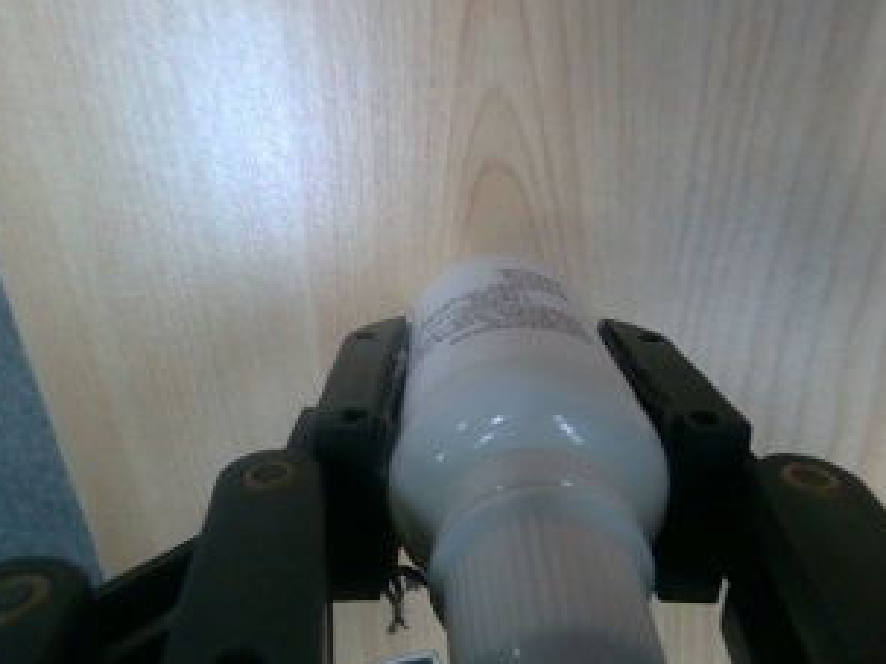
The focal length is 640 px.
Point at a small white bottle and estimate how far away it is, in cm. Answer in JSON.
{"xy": [527, 484], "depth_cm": 6.6}
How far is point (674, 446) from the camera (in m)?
0.078
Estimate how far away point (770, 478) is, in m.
0.072
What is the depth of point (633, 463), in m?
0.073
